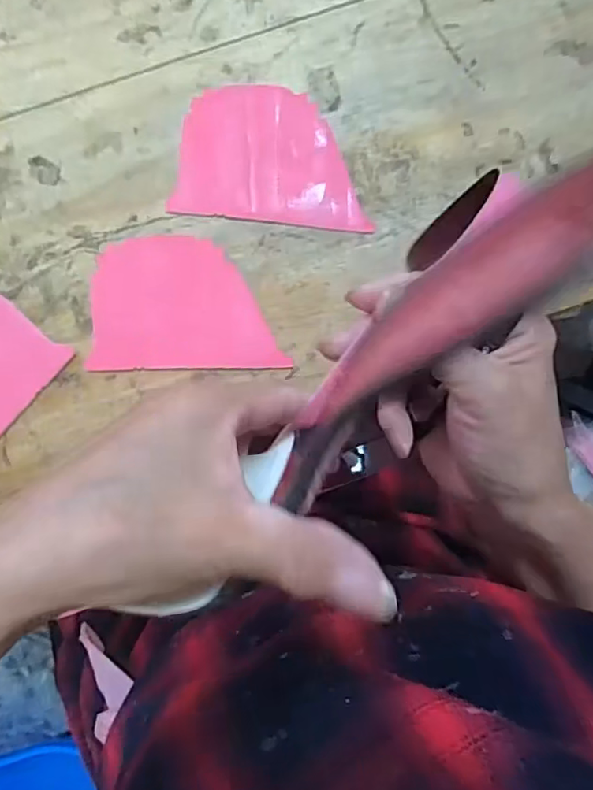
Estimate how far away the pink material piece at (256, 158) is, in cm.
37.5
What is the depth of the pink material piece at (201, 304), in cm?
37.7
